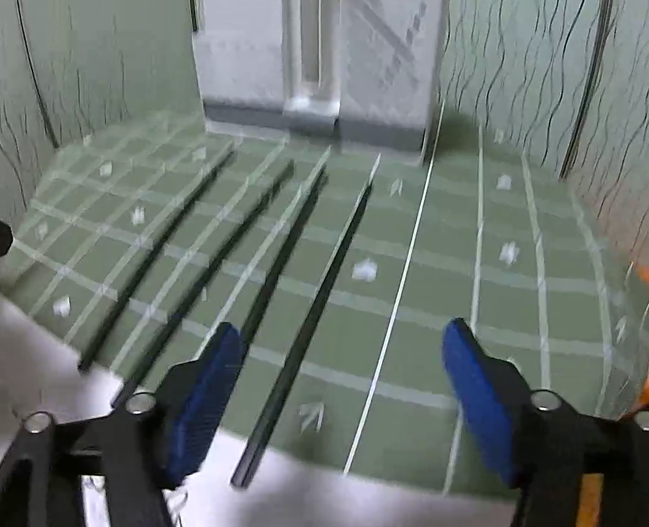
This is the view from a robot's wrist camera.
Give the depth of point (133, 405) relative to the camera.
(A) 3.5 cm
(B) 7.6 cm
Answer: B
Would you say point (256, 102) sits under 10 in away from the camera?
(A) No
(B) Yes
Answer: A
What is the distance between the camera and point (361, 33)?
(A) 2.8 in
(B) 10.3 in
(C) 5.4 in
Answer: B
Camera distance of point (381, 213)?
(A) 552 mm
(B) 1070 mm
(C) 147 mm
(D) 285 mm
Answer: D
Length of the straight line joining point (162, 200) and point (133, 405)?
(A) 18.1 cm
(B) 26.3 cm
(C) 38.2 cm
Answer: B
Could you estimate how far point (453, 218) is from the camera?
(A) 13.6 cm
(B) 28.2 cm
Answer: B
